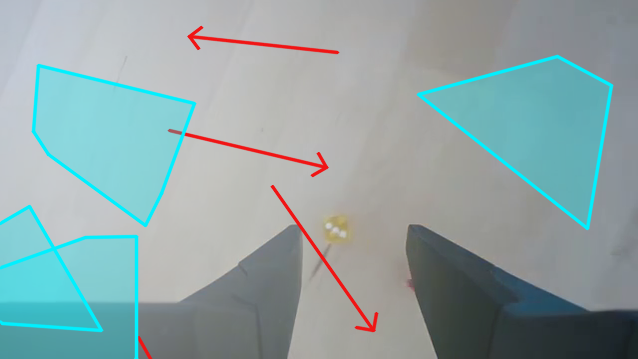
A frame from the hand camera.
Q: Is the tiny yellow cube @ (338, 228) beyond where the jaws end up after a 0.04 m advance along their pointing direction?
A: Yes.
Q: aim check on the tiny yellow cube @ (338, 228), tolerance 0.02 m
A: No.
